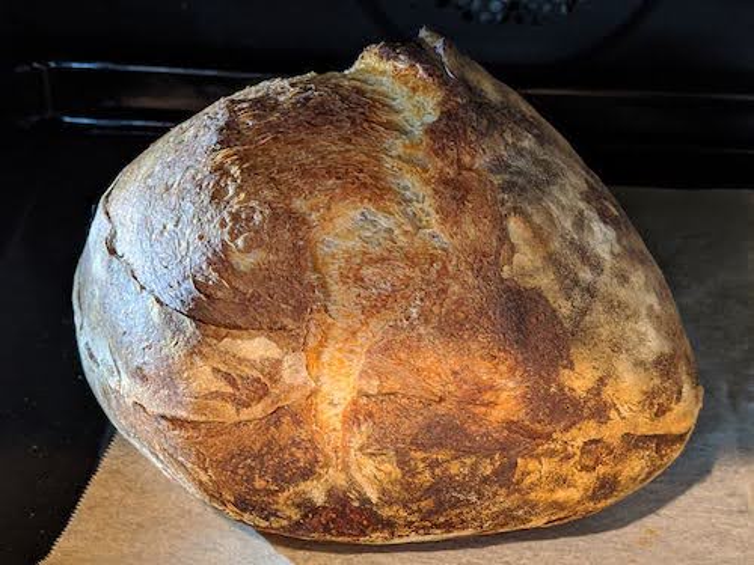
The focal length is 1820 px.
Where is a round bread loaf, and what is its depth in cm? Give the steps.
Location: (382, 308)
Opposite edges: (88, 244), (694, 375)
Size in the image = √((694 - 88)² + (375 - 244)²) = 620 px
Actual size ≈ 24.0 cm
Depth = focal length · actual size / size in the image = 1820 · 24.0 / 620 = 70.5 cm
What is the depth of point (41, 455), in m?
0.79
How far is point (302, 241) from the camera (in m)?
0.69
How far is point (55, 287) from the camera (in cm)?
86.7
